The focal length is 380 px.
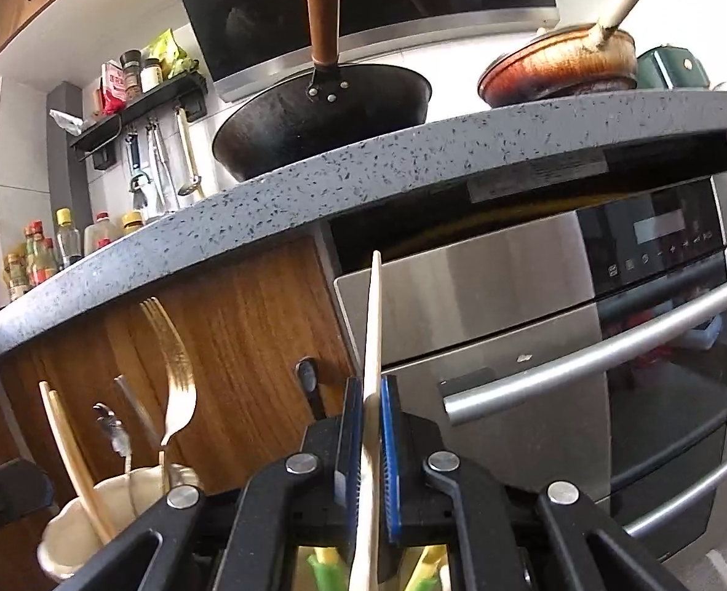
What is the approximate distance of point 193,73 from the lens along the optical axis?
2.434ft

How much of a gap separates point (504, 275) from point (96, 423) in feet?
1.36

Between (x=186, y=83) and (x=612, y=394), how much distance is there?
3.273 feet

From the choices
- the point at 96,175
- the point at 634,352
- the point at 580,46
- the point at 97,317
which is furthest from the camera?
the point at 96,175

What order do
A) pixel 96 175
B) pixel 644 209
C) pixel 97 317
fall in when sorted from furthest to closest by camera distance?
pixel 96 175
pixel 97 317
pixel 644 209

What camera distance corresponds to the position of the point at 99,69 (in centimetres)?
78.8

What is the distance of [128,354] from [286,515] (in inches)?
12.03

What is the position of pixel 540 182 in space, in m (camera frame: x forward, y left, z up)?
(0.372, -0.195, 0.125)

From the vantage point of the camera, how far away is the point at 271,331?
28.6 cm

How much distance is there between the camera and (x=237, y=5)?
25.11 inches

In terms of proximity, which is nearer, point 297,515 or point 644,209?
point 297,515

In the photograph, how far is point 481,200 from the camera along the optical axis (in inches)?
14.95

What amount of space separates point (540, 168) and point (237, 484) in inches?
17.54

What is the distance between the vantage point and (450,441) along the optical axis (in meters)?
0.29

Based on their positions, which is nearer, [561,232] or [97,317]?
[561,232]

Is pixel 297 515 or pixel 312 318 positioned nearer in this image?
pixel 297 515

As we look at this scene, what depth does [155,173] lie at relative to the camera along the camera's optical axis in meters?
0.80

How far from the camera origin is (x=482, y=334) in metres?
0.28

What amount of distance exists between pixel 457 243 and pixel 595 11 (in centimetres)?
111.3

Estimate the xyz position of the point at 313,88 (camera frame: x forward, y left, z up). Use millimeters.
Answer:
(402, 60, 248)

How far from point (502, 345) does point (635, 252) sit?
0.15 meters

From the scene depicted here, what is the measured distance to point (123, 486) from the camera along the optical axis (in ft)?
0.45

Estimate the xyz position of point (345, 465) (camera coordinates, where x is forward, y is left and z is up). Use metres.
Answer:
(0.079, 0.004, -0.038)
